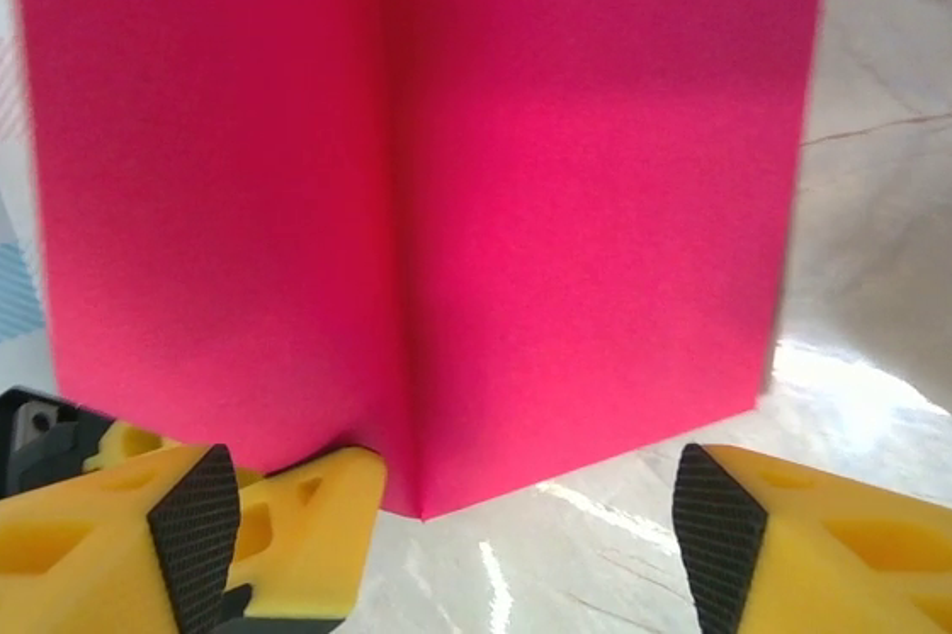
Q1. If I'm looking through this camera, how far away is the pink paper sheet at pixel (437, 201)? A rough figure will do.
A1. 15 centimetres

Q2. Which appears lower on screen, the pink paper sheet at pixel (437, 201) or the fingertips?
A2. the fingertips

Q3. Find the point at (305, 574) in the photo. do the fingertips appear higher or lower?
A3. higher

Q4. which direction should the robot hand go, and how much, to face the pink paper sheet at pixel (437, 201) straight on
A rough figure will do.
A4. left by 0 centimetres / up by 1 centimetre

